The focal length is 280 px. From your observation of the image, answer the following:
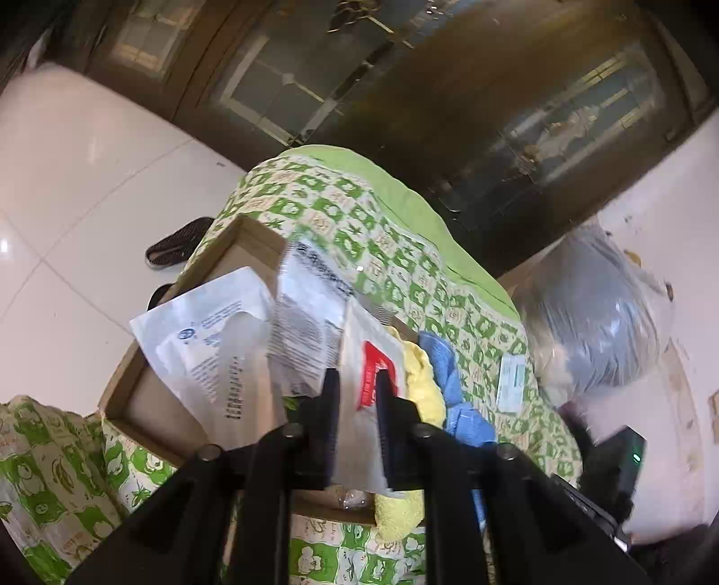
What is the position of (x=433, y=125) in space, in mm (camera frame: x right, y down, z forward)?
(258, -599, 768)

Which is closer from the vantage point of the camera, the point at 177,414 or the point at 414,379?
the point at 177,414

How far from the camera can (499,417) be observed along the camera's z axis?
0.428 metres

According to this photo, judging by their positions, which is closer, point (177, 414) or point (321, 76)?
point (177, 414)

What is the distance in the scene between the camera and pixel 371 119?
0.786 m

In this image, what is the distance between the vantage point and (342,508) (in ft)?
0.581

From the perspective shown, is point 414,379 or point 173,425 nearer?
point 173,425

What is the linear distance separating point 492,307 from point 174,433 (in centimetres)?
54.3

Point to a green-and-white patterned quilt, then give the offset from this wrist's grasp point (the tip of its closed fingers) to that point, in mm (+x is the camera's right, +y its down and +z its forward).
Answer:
[387, 252], offset (44, -109, 264)

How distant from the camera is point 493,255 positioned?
1.094 meters

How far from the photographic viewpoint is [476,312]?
488mm

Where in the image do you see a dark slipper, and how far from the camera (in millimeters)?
[180, 243], 595 millimeters

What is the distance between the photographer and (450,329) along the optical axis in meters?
0.435

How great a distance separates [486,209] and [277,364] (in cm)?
104.4

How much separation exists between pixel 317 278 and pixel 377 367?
2.97 inches

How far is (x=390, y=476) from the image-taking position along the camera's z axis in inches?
2.82

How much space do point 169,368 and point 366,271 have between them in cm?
24.8

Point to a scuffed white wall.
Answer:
(688, 252)

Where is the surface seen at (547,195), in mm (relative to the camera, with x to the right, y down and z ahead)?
(757, -432, 847)

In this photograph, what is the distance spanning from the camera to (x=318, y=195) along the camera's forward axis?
13.98 inches
